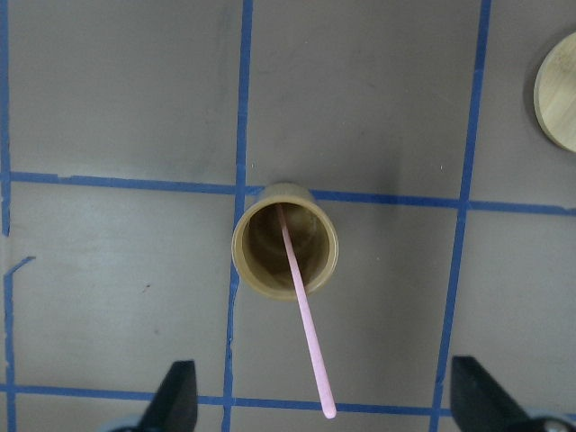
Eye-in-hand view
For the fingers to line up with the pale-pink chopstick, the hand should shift 0.6 centimetres to the right.
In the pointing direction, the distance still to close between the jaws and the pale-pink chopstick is 7.1 centimetres.
